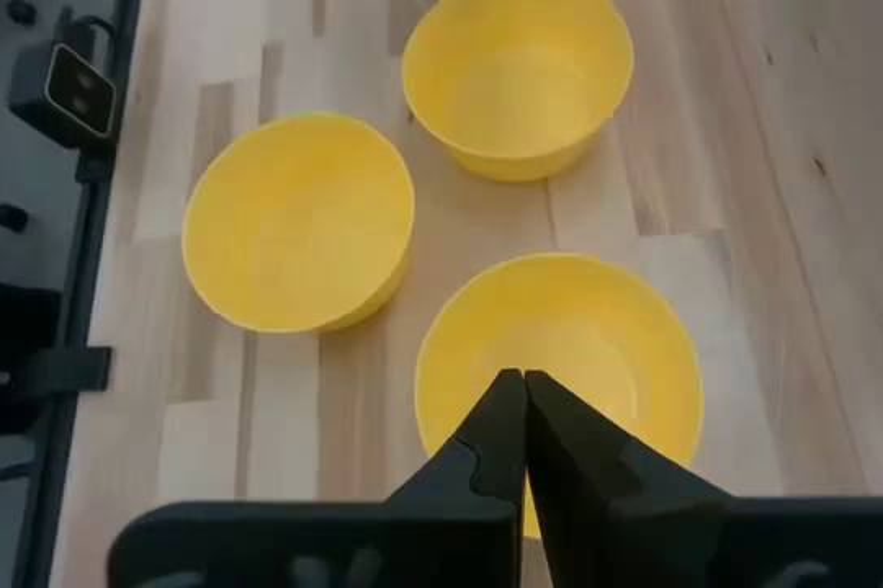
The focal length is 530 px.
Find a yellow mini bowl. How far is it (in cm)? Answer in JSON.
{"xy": [300, 211], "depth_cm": 30.9}
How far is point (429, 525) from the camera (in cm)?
3.6
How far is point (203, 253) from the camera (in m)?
0.267
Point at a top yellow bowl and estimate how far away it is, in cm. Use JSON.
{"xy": [519, 64], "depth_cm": 32.6}
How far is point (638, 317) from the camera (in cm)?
23.9
